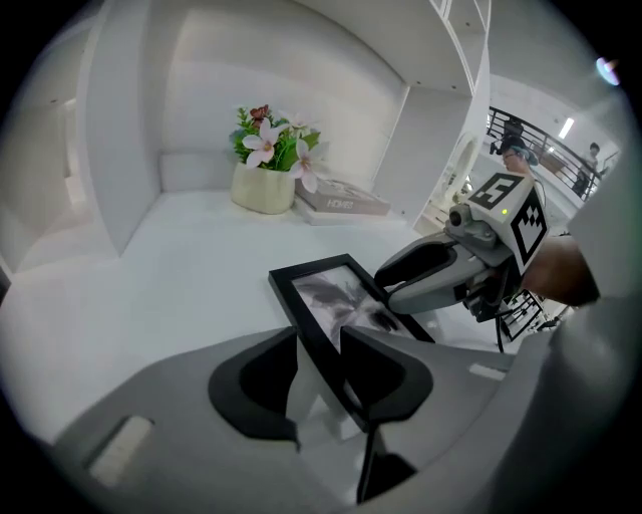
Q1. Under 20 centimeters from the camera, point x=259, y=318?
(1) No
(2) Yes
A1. 2

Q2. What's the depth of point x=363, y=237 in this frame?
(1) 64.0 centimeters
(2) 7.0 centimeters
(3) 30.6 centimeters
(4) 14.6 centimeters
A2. 3

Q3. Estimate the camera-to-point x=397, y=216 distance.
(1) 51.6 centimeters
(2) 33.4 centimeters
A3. 1

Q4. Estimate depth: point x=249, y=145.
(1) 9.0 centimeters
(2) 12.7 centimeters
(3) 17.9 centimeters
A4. 3

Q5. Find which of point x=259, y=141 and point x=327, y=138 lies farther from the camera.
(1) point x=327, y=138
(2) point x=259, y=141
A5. 1

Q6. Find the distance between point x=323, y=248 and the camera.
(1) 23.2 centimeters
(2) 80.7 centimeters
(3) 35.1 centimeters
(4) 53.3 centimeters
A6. 1

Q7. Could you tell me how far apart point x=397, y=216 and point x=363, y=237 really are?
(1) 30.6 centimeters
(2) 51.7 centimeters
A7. 1

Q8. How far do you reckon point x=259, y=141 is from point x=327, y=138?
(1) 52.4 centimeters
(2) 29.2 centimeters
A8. 2

